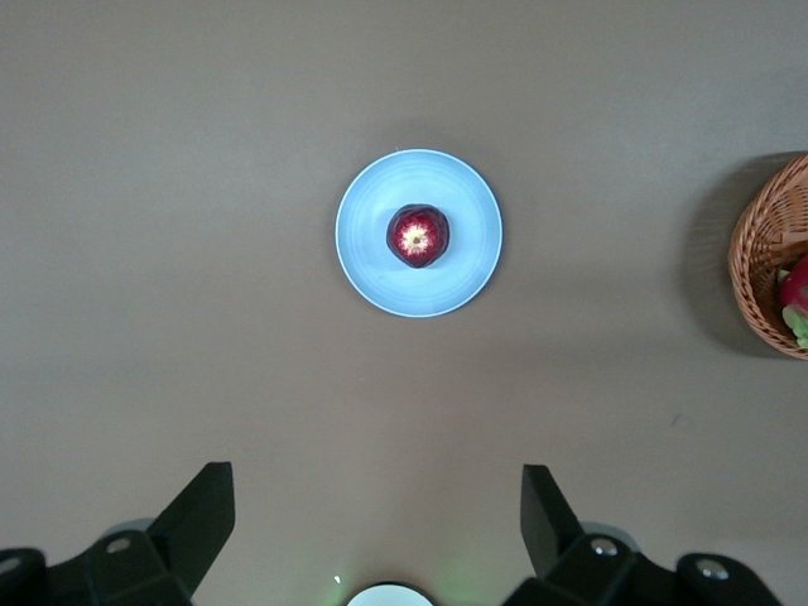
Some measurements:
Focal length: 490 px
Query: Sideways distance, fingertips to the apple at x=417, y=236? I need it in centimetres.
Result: Right 1.9 cm.
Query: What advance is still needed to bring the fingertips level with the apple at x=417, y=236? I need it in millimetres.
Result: About 372 mm.
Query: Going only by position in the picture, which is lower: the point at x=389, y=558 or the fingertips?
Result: The point at x=389, y=558.
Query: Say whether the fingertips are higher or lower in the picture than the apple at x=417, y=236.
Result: Lower.
